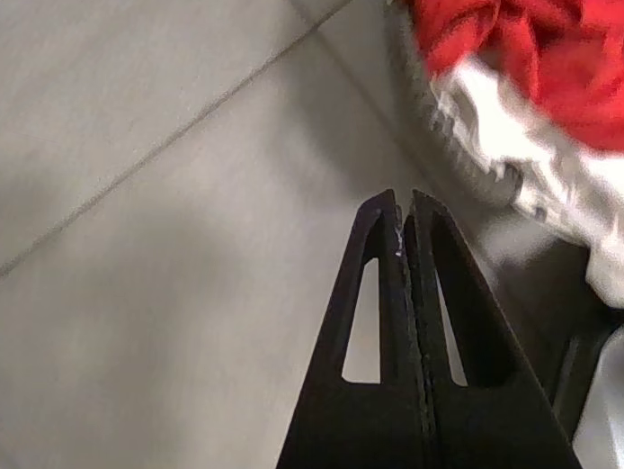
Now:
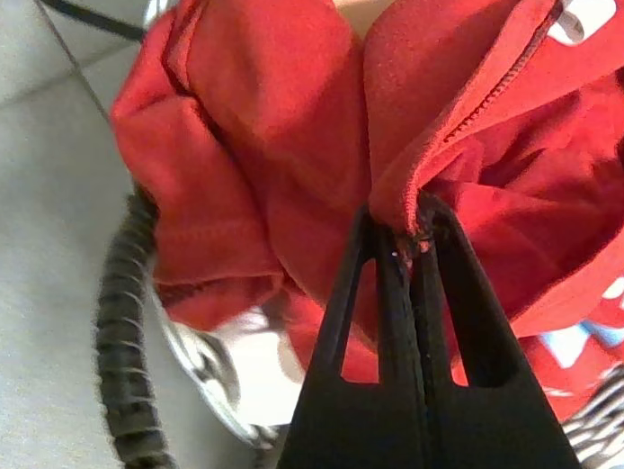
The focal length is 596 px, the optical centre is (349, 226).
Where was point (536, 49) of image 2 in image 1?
out of view
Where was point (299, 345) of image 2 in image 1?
[509, 79]
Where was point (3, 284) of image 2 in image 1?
[282, 198]
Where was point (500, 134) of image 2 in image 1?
out of view
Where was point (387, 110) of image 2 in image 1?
out of view
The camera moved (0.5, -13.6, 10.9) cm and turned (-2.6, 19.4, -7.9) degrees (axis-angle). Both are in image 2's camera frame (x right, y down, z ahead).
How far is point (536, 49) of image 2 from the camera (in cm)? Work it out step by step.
Same point in image 1: out of view, so can't triangulate
Depth by eye ≈ 17.6 cm
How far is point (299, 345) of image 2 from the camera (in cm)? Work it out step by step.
Same point in image 1: (509, 79)
Lens distortion: small
Without the rotation = (509, 79) rotated by (2.6, -19.4, 7.9) degrees = (325, 65)
Parallax in y = 65 − 345 = -280 px
Pixels from centre = 65 − 226 = -161 px
Depth = (focal length × move down − pixels from centre × move ahead) / parallax = (596 × (-13.6) − (-161) × 10.9) / (-280) = (-8105.6 − (-1754.9)) / (-280) = -6350.7 / (-280) = 22.7 cm
